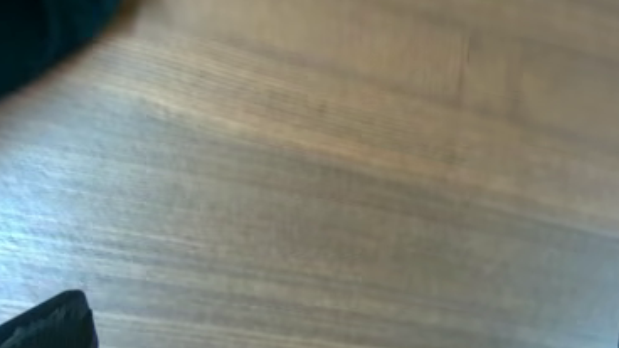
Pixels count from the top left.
Query: Distance, the spot at (236, 46) to the spot at (394, 175) (millimeters)? Return JSON.
Result: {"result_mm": 107}
Query: Distance, the spot at (298, 296) to the spot at (352, 116) (millimeters)? Return JSON.
Result: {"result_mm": 95}
Query: Distance, the spot at (89, 126) to the spot at (503, 174) (millimeters)? Return JSON.
Result: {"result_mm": 213}
Query: camera to the spot at (544, 184) distance pls
Use millimeters. Return JSON.
Result: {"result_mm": 297}
Query: Report the depth value at the spot at (503, 174). Use millimeters. Return JSON.
Result: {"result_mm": 295}
